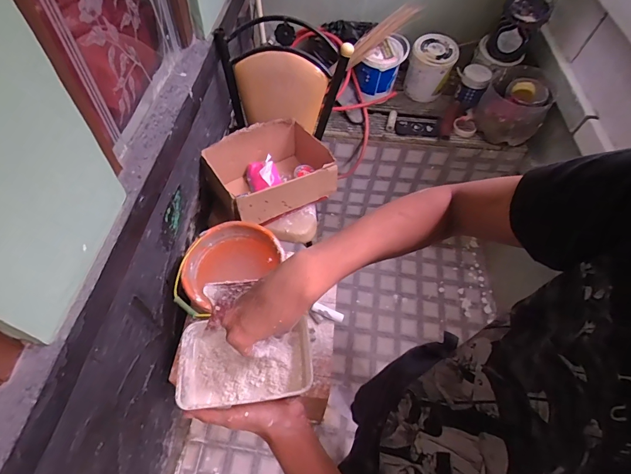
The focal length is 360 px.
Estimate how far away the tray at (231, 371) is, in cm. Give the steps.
Edges: (177, 369), (312, 365)
Actual size ≈ 18.0 cm
Size in pixels = √((312 − 177)² + (369 − 365)²) = 135 px
Depth = focal length × actual size / size in pixels = 360 × 18.0 / 135 = 48.0 cm
